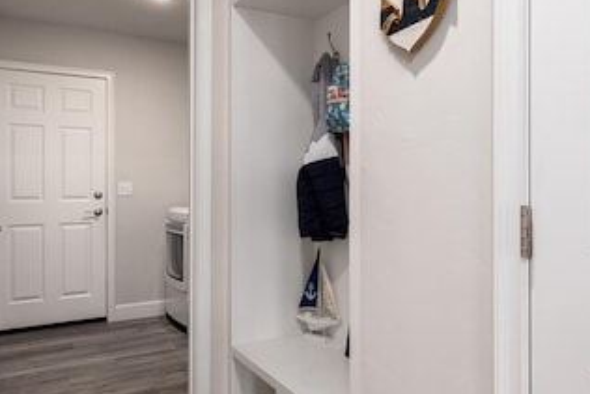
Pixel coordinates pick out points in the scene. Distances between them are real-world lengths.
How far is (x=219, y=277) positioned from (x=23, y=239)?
8.29 feet

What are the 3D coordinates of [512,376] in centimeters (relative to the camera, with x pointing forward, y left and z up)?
(88, -39, -32)

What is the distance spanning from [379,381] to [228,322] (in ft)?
3.52

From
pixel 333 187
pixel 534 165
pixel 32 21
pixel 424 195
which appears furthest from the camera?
pixel 32 21

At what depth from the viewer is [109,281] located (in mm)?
4244

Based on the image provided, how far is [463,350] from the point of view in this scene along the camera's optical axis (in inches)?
39.0

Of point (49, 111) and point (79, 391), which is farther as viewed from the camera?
point (49, 111)

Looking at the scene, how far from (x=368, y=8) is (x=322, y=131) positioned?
811 mm

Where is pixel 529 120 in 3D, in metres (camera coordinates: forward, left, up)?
(0.87, -0.40, 0.13)

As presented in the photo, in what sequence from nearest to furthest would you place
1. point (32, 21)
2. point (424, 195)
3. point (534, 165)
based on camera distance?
point (534, 165) → point (424, 195) → point (32, 21)

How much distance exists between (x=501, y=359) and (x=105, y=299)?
3.92 metres

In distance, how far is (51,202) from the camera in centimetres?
410

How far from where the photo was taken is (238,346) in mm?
2127

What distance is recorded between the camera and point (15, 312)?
390cm

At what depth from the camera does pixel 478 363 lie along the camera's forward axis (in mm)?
957

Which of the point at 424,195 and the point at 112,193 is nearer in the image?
the point at 424,195

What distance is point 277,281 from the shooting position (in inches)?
88.1

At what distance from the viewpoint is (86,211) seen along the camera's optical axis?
4244 mm

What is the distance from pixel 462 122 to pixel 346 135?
1017mm

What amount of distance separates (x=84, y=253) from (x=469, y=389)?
3.84m

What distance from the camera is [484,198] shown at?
3.11ft

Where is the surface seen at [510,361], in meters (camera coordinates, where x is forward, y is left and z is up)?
(0.88, -0.38, -0.29)

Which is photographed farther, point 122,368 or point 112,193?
point 112,193
